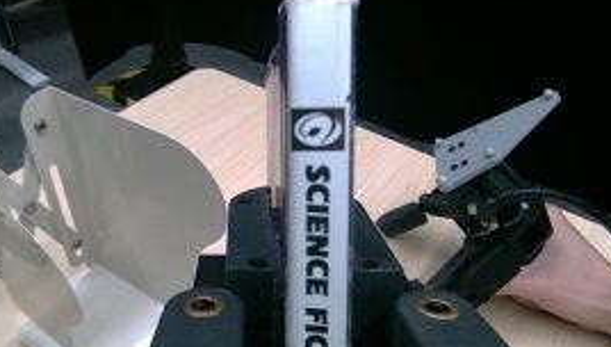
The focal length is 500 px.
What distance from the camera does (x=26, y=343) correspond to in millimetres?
335

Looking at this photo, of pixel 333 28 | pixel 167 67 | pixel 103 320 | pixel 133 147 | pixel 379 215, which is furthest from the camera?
pixel 167 67

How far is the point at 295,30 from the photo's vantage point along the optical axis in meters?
0.064

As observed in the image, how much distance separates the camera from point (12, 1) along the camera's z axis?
6.641 feet

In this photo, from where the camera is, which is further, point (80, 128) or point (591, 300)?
point (591, 300)

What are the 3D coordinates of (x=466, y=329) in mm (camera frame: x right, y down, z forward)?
(22, 22, 70)

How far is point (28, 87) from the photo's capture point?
1702 mm

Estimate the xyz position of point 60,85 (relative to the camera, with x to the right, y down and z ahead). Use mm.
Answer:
(-870, -313, 1689)

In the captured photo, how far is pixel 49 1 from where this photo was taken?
217.5 centimetres

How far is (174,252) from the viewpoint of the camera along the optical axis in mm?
324

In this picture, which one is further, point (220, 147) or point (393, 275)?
point (220, 147)

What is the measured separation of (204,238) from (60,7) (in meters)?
2.302

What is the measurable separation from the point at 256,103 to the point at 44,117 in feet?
1.112

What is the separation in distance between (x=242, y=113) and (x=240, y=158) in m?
0.088

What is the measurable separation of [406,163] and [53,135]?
14.56 inches

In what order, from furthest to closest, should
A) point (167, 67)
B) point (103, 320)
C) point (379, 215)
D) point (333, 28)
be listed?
point (167, 67)
point (379, 215)
point (103, 320)
point (333, 28)

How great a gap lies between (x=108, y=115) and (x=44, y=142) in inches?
2.36

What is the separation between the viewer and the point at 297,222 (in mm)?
66

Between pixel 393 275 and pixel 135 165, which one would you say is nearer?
pixel 393 275

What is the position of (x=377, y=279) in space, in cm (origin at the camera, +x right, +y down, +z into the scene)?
(1.1, 1.7, 7.9)

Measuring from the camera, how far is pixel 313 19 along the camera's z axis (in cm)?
6.4

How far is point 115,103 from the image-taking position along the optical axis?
1.622 metres

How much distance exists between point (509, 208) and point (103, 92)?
1571mm
